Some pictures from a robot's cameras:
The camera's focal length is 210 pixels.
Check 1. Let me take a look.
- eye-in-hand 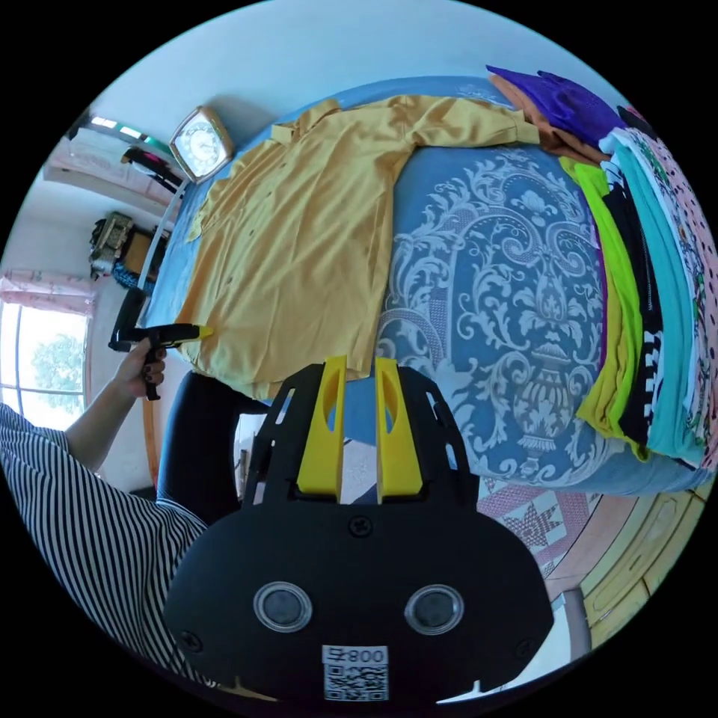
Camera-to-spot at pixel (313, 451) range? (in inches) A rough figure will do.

3 in.

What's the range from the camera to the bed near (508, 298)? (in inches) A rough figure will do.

7 in.

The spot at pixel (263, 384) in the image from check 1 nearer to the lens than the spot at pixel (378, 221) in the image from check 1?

Nope.

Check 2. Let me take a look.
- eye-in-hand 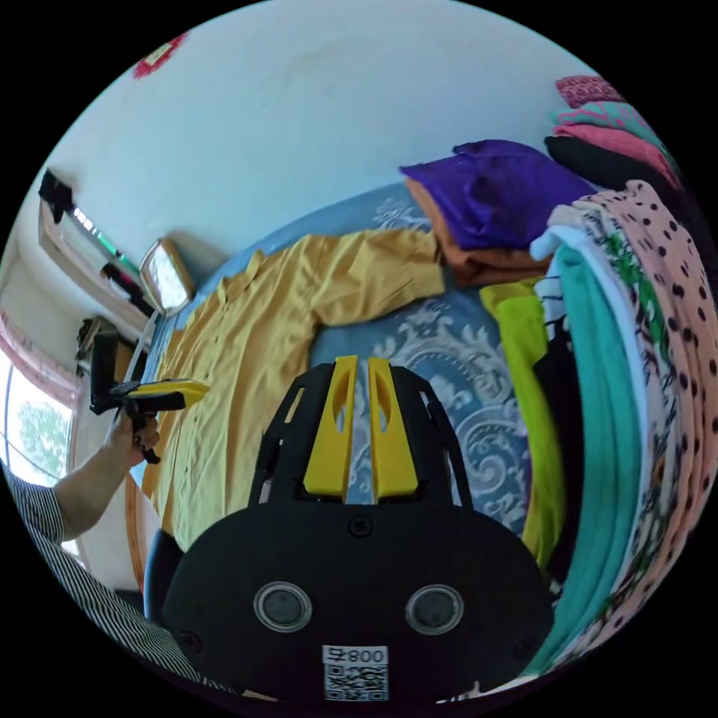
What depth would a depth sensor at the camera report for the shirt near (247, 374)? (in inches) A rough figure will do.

13 in.

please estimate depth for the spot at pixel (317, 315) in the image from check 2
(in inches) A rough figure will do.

12 in.

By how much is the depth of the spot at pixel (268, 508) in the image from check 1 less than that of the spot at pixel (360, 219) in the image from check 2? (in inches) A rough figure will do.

15 in.

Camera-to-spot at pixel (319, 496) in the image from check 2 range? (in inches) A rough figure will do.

2 in.

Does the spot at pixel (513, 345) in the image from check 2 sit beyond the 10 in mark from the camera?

Nope.

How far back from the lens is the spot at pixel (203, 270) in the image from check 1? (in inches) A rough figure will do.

17 in.

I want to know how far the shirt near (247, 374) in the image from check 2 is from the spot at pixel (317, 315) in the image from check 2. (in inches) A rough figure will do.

6 in.

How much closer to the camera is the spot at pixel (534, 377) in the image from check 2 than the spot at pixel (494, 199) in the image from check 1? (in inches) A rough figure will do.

2 in.

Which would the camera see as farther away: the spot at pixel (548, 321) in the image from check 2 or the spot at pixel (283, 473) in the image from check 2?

The spot at pixel (548, 321) in the image from check 2.

